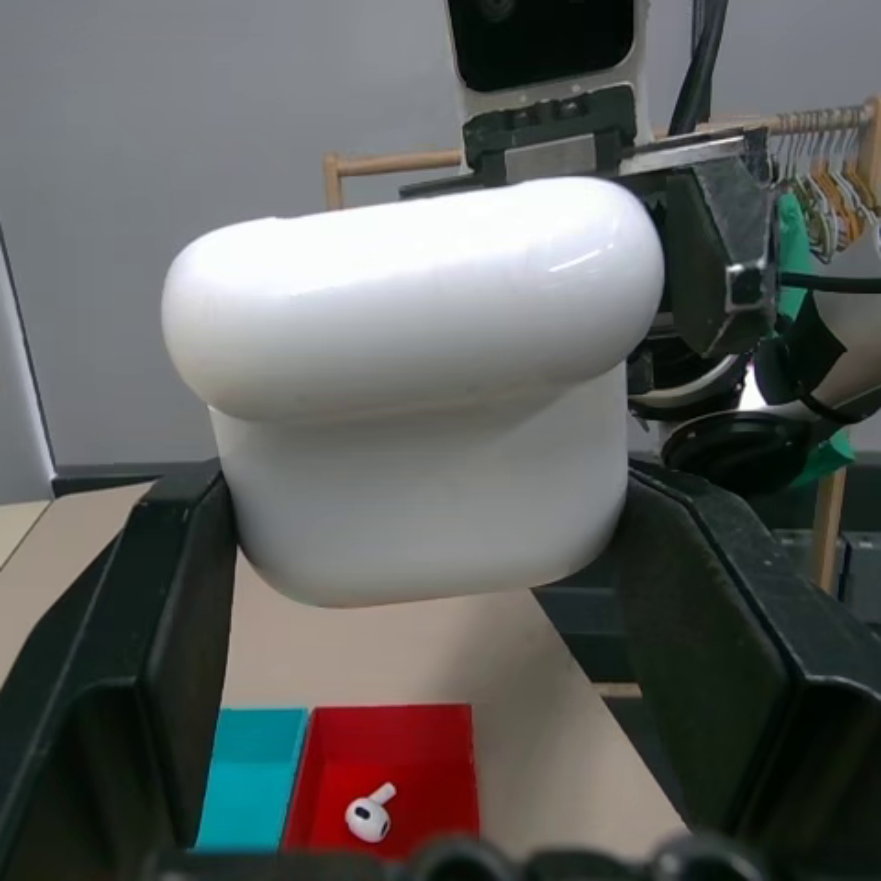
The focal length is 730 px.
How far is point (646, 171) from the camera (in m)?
0.144
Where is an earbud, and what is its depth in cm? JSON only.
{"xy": [368, 817], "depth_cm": 29.7}
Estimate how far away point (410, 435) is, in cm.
8.5
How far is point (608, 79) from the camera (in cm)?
16.0
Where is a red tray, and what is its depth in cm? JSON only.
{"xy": [362, 747], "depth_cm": 32.8}
